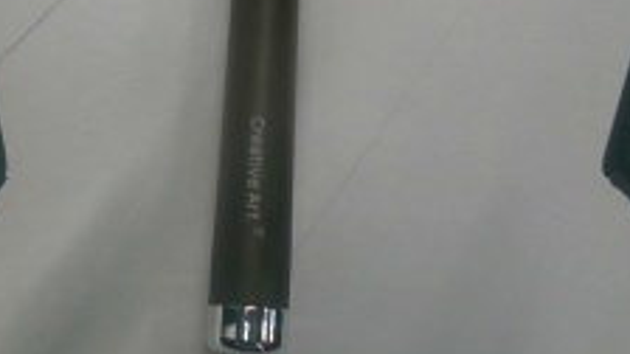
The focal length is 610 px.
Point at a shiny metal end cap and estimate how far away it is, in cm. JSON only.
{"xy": [246, 327], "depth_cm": 13.8}
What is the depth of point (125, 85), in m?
0.165
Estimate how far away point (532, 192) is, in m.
0.179
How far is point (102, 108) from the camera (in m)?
0.163
